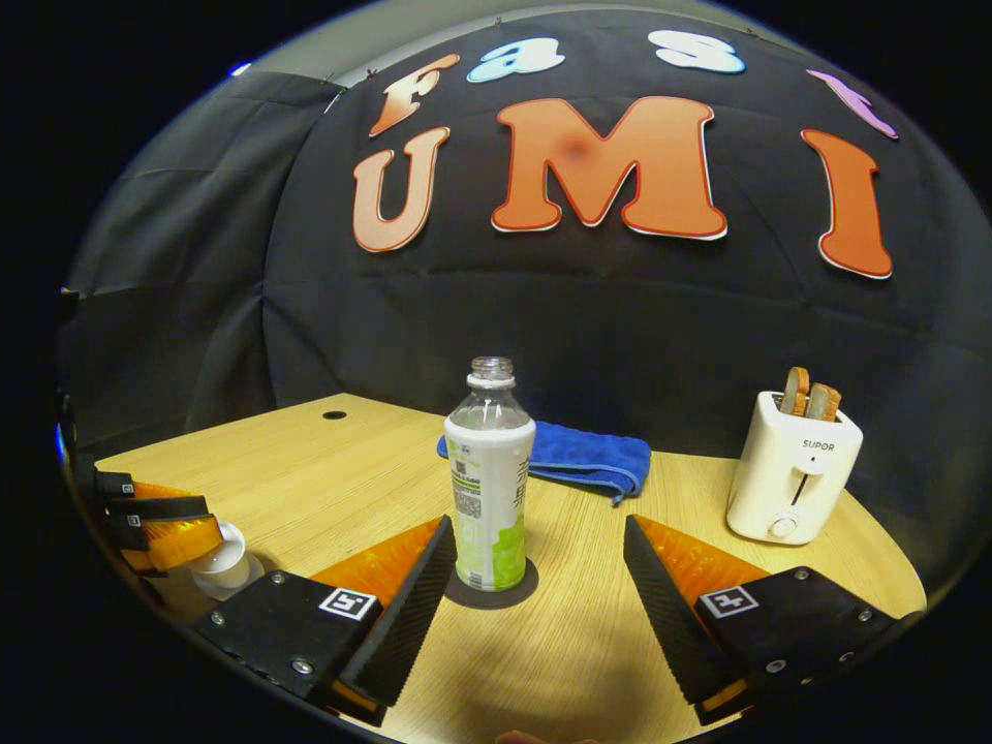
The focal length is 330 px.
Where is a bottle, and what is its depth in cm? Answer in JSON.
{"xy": [489, 427], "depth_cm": 18.1}
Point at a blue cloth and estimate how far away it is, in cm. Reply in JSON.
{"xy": [581, 458], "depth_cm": 41.4}
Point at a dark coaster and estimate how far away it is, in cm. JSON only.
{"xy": [485, 600], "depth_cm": 20.9}
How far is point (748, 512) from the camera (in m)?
0.262
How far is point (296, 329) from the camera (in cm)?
64.5
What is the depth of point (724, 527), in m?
0.297
